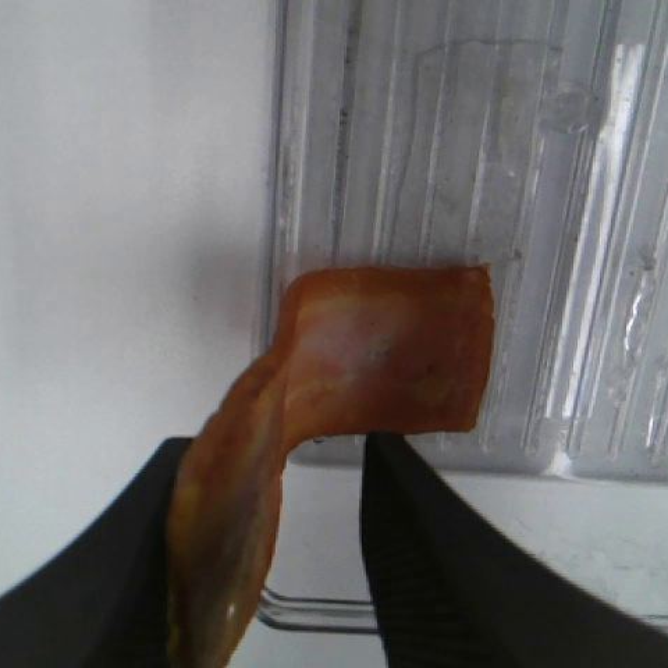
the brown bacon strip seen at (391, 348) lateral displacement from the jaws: right by 2.8 centimeters
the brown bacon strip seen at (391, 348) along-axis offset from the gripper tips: 4.9 centimeters
